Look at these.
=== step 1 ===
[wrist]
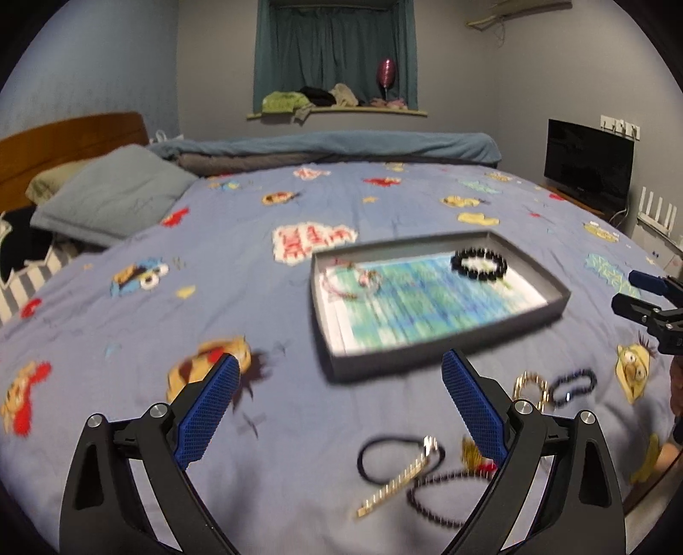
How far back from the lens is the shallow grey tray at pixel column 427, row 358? Looks like 0.215 m.
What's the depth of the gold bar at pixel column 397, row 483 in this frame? Estimated at 0.135 m.
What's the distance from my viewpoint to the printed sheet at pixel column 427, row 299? I'd estimate 0.300 m.
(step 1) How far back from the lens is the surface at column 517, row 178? 0.941 m from the camera.
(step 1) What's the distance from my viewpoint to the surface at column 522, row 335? Its depth is about 0.230 m.
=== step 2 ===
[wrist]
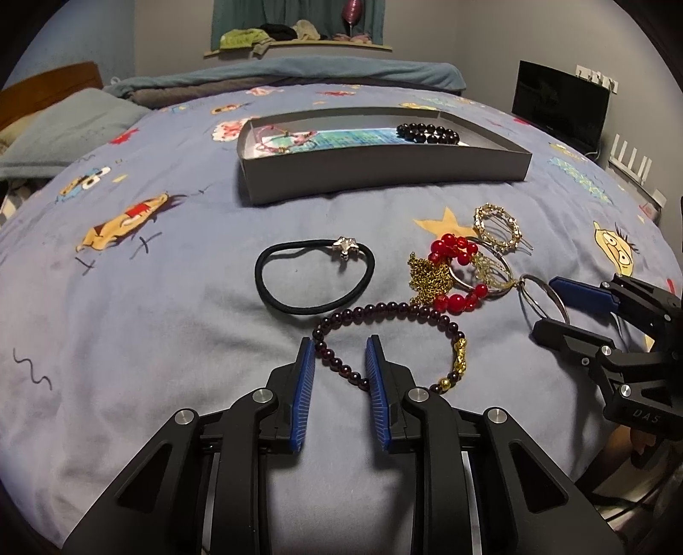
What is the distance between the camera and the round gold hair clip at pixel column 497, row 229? Depth: 0.166 m.
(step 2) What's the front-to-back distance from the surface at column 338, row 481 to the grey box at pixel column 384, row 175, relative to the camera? 0.115 m, approximately.
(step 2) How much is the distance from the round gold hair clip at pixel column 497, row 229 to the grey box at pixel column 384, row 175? My estimate is 0.094 m.
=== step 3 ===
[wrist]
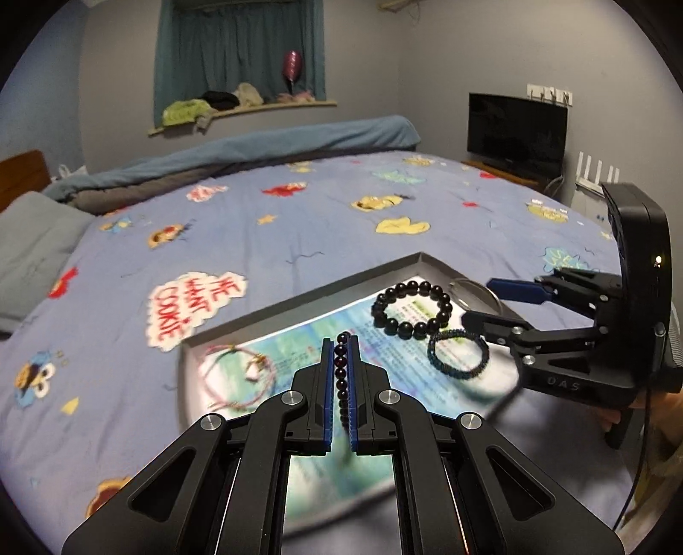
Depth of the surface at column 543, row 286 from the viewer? The surface at column 543, row 286 sits about 0.165 m away.
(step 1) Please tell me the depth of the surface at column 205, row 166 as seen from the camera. Roughly 1.001 m from the viewpoint.
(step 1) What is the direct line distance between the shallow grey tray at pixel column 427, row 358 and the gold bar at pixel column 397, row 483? I'd say 0.111 m.
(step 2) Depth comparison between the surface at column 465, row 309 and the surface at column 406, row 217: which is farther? The surface at column 406, row 217 is more distant.
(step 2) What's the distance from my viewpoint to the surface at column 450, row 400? It's roughly 0.099 m from the lens.
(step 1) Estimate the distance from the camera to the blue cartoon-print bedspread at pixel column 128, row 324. Around 0.264 m.
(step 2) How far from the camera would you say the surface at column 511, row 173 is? Close to 0.219 m.
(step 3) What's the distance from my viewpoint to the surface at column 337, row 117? Around 2.031 m.
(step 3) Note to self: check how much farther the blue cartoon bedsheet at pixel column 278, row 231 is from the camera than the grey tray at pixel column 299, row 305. Looks like 0.209 m.
